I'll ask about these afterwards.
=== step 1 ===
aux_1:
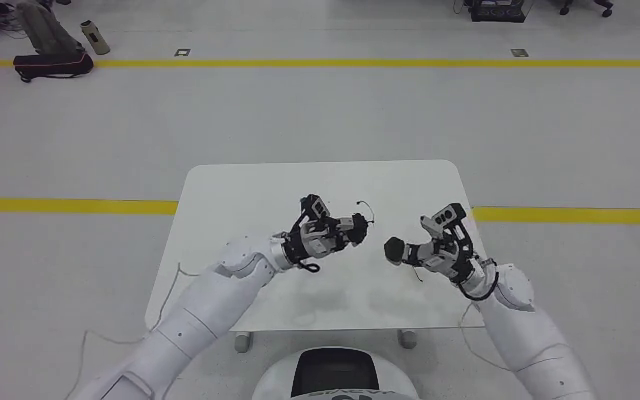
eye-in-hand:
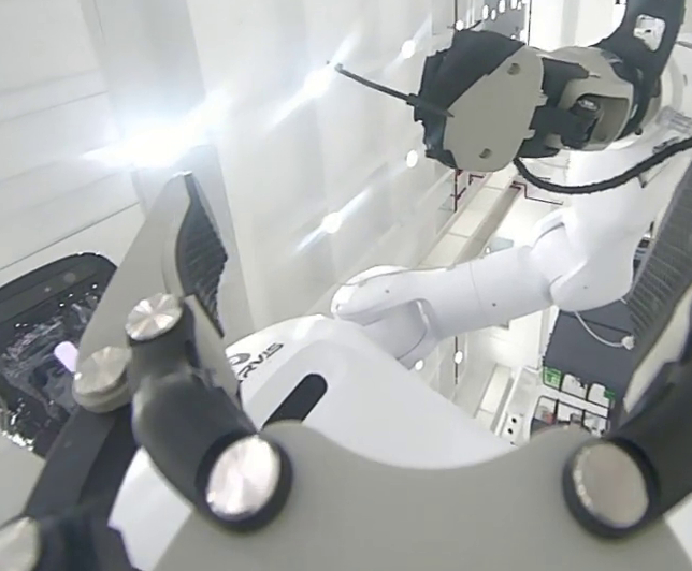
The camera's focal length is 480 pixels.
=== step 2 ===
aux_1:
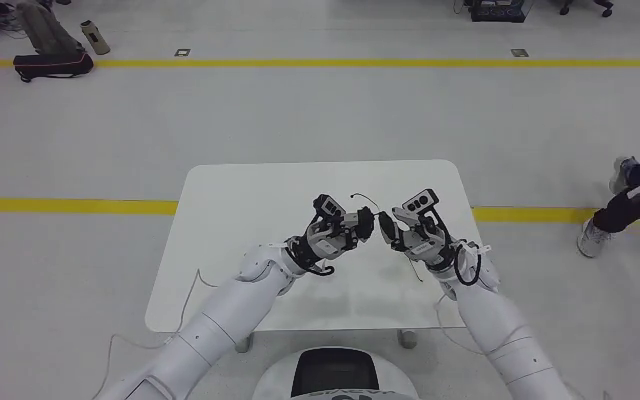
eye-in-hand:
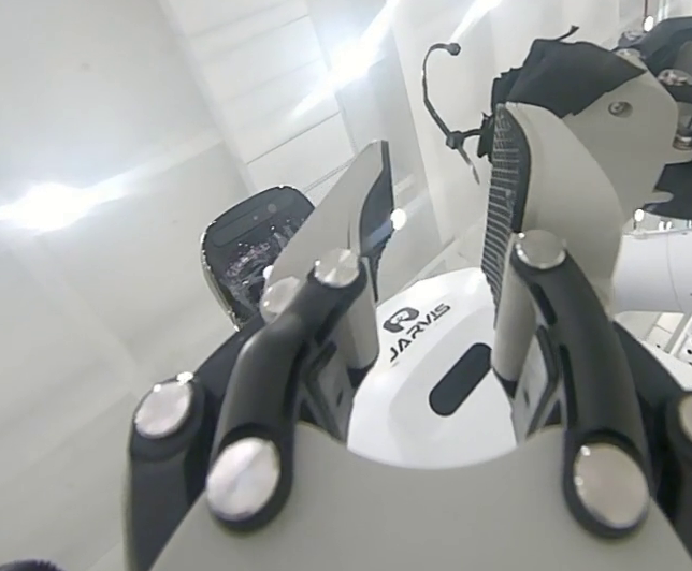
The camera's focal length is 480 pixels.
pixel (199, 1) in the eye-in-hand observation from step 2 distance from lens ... 2.1 meters
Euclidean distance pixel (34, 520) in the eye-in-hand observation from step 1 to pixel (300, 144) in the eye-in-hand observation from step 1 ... 5.3 meters
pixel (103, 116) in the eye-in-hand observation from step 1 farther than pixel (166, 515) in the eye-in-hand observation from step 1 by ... 3.0 meters
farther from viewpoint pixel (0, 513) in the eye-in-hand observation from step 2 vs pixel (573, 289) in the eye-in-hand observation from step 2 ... pixel (0, 513) in the eye-in-hand observation from step 2
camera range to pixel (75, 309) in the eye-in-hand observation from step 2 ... 2.9 meters
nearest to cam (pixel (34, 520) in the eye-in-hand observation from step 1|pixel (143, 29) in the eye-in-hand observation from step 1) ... pixel (34, 520) in the eye-in-hand observation from step 1
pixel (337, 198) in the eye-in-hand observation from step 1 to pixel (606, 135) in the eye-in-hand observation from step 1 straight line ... 5.9 meters
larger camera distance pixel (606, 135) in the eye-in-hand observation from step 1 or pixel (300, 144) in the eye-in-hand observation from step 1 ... pixel (300, 144) in the eye-in-hand observation from step 1
